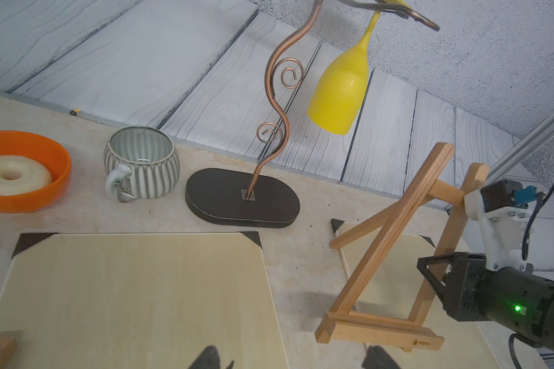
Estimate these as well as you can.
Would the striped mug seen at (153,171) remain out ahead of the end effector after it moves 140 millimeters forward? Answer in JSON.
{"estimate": true}
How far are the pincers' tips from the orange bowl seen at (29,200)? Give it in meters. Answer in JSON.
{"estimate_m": 0.356}
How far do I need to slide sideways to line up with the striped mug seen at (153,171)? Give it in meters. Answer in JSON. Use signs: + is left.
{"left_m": 0.191}
